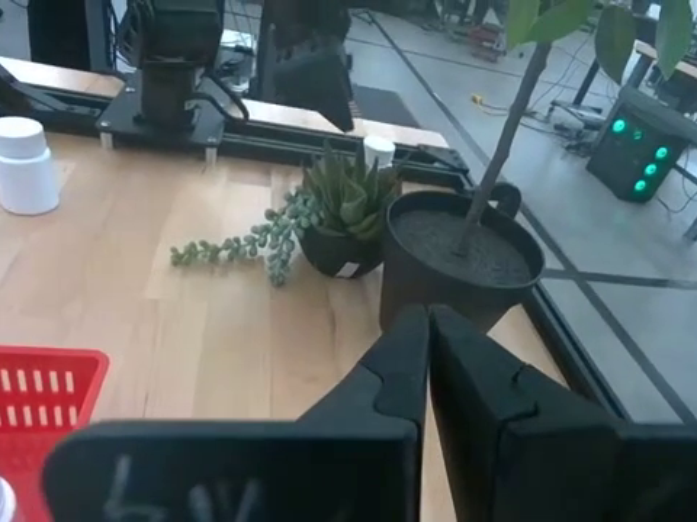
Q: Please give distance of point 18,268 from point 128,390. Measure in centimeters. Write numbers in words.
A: fourteen centimetres
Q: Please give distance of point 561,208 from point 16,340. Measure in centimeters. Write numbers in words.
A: two hundred ninety-seven centimetres
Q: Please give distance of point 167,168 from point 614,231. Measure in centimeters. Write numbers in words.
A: two hundred eighty-five centimetres
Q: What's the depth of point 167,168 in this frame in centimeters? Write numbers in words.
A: fifty-two centimetres
